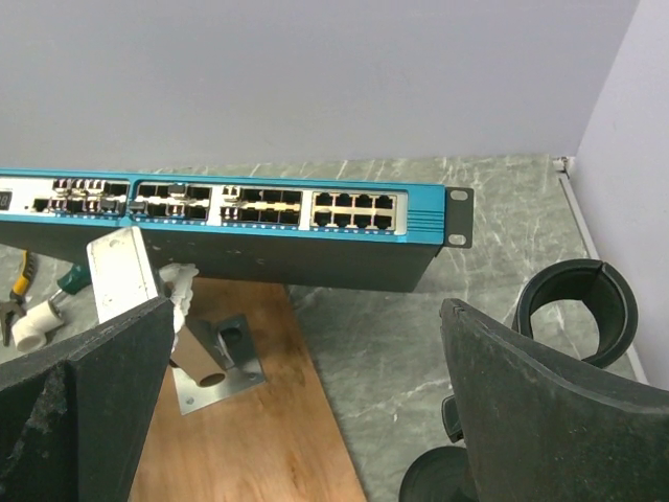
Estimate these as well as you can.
The image puts pixel (174, 53) at a depth of 62.7 cm.
Going straight from pixel (569, 103) to pixel (116, 243) covers 63.4 cm.
As the crow flies, pixel (544, 430) to pixel (279, 298) is 51.9 cm.
